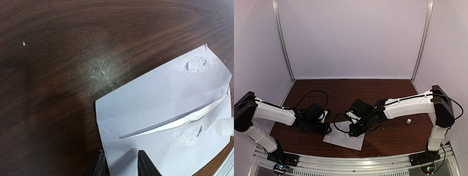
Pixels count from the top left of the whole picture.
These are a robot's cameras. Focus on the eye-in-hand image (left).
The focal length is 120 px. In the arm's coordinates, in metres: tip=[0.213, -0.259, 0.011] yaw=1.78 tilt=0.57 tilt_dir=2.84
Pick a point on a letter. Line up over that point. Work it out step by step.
Letter: pixel (182, 122)
Going straight down, the gripper lands at: (119, 153)
Gap right in the picture ≈ 0.070 m
Gap up in the picture ≈ 0.021 m
Picture right, in the arm's axes = (cos(yaw), sin(yaw)) = (cos(1.78), sin(1.78)) = (-0.208, 0.978)
Picture up, in the arm's axes = (-sin(yaw), cos(yaw)) = (-0.978, -0.208)
Move = gap right × picture right + gap up × picture up = 0.070 × (-0.208, 0.978) + 0.021 × (-0.978, -0.208) = (-0.035, 0.064) m
New position = tip + move = (0.213, -0.259) + (-0.035, 0.064) = (0.178, -0.195) m
Length of the move = √((-0.035)² + 0.064²) = 0.073 m
Lined up before the move (within 0.02 m)? 0.073 ≥ 0.02, so no
